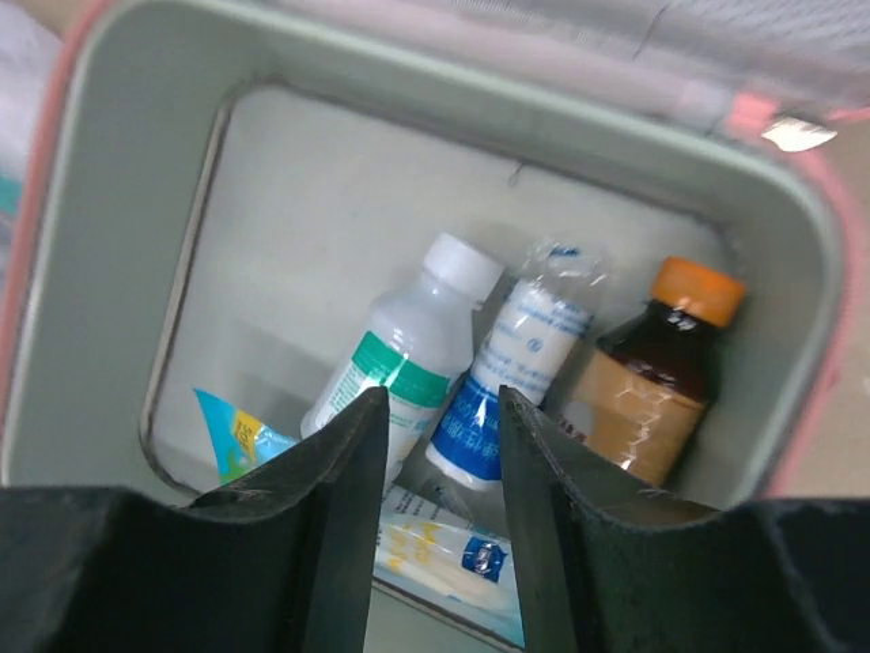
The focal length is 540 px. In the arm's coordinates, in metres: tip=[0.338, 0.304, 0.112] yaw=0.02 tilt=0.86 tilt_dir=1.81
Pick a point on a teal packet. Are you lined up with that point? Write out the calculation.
Teal packet: pixel (246, 442)
Going straight down, the gripper lands at: (477, 376)
Offset right in the image ≈ -0.095 m
Offset up in the image ≈ -0.029 m
Image right, in the arm's axes = (cos(yaw), sin(yaw)) = (cos(0.02), sin(0.02)) = (1.000, 0.020)
Image up, in the arm's axes = (-sin(yaw), cos(yaw)) = (-0.020, 1.000)
Move = offset right · image right + offset up · image up = -0.095 · (1.000, 0.020) + (-0.029) · (-0.020, 1.000) = (-0.094, -0.031) m
New position = tip + move = (0.338, 0.304) + (-0.094, -0.031) = (0.244, 0.273) m
Length of the move = √((-0.094)² + (-0.031)²) = 0.099 m
Lined up (within 0.02 m)? 0.099 ≥ 0.02, so no
